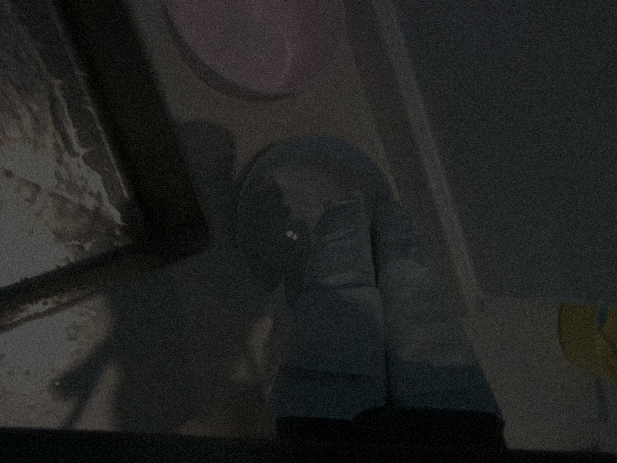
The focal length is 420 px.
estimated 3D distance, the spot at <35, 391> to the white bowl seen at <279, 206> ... 8 inches
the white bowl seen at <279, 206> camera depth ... 13 inches
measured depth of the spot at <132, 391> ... 10 inches
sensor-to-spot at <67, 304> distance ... 10 inches
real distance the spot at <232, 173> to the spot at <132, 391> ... 6 inches
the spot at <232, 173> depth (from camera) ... 12 inches
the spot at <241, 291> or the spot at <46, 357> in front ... the spot at <46, 357>
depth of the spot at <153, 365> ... 11 inches
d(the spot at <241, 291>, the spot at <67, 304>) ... 4 inches
